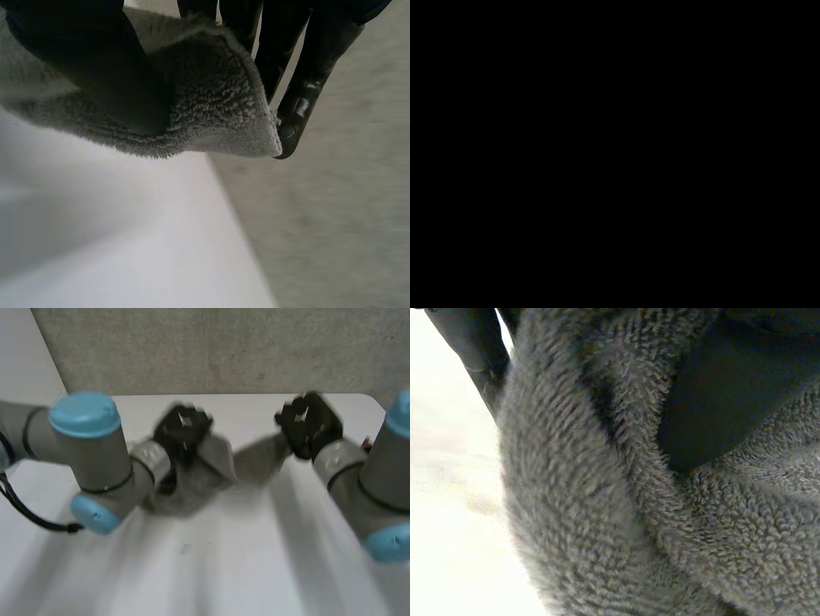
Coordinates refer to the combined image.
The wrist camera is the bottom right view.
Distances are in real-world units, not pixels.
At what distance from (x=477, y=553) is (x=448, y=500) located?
103 millimetres

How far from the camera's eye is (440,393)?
1.869 ft

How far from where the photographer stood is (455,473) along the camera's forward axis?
1.865 feet

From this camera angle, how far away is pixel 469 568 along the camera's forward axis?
0.56 metres

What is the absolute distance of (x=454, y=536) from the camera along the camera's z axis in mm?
554

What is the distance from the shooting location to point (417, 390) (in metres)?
0.55

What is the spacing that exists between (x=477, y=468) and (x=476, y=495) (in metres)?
0.05

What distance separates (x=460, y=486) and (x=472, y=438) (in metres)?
0.09

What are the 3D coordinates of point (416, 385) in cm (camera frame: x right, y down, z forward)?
(-32.4, -12.4, 54.9)

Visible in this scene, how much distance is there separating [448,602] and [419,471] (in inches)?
8.66

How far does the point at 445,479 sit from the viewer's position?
1.827 ft

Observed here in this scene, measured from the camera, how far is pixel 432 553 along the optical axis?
533 millimetres

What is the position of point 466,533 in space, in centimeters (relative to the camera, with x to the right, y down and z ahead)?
(-25.4, 12.3, 56.7)

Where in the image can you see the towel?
[610,518]

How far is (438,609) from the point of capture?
526 mm
